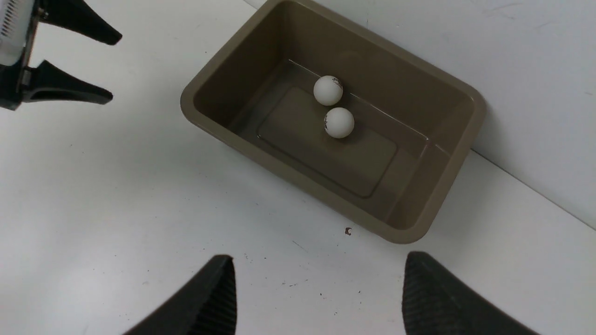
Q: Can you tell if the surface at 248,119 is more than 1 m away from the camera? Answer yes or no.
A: no
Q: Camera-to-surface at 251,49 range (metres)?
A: The surface at 251,49 lies at roughly 0.54 m from the camera.
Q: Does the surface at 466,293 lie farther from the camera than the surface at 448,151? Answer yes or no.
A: no
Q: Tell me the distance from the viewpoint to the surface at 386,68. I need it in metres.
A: The distance from the camera to the surface at 386,68 is 0.54 m.
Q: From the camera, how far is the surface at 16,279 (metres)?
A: From the lens, the surface at 16,279 is about 0.45 m away.
